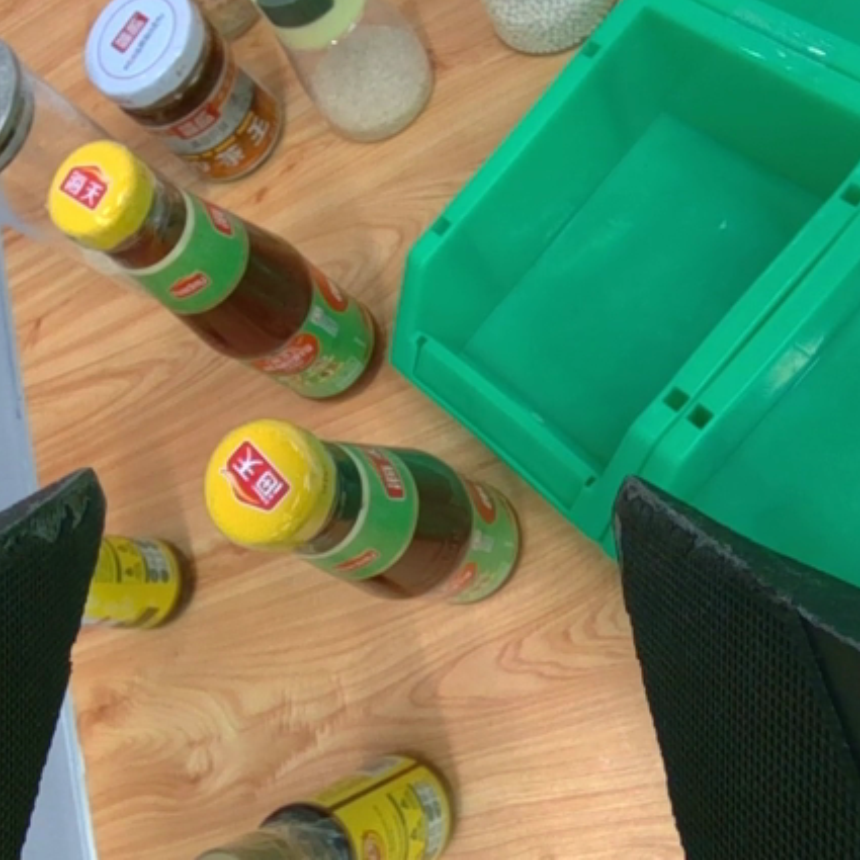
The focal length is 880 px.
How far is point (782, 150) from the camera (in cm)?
35.1
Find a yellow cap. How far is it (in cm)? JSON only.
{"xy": [274, 470], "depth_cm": 21.7}
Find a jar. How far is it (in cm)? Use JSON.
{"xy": [351, 41], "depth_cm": 39.9}
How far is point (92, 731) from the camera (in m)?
0.437
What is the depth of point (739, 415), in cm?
30.6
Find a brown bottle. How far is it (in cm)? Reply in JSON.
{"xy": [225, 272], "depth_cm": 30.8}
